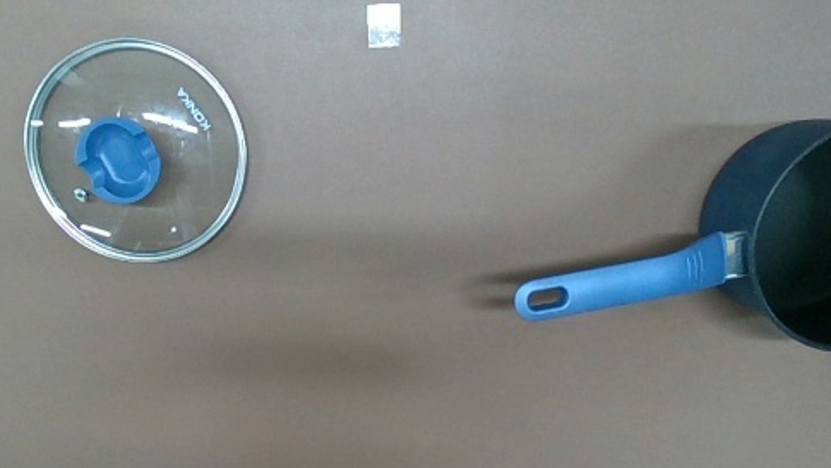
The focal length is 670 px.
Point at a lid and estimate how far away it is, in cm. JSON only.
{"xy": [134, 139], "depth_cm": 47.0}
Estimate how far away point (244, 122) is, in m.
0.516
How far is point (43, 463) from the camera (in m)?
0.595
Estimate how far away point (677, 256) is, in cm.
46.7
